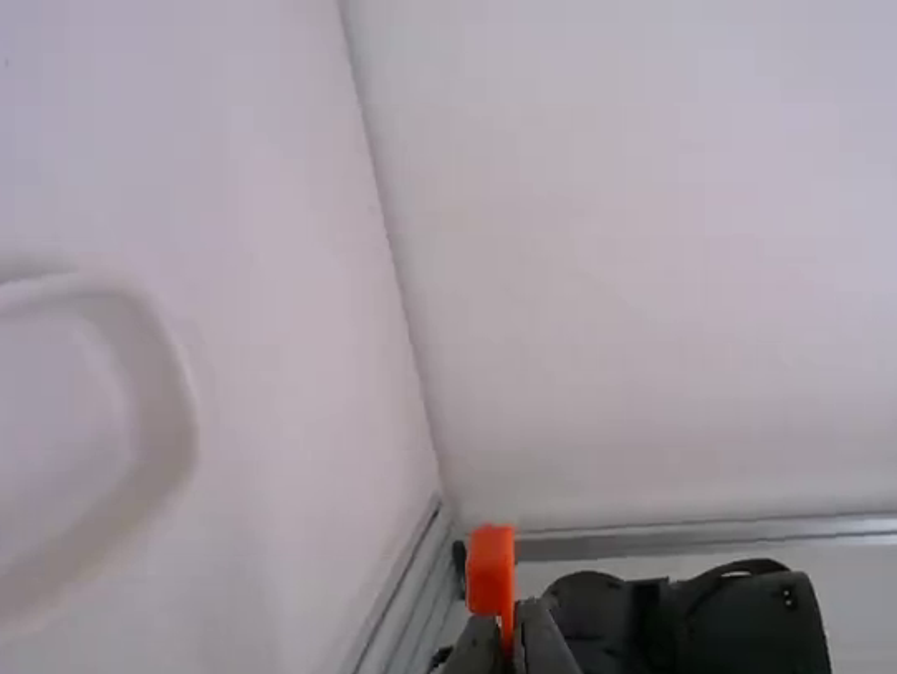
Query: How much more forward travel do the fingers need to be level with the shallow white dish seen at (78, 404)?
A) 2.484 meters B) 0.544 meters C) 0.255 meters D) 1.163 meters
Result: C)
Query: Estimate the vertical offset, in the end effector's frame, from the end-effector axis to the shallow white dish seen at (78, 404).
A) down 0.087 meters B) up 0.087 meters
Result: A)
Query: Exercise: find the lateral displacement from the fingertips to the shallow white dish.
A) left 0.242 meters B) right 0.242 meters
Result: A)
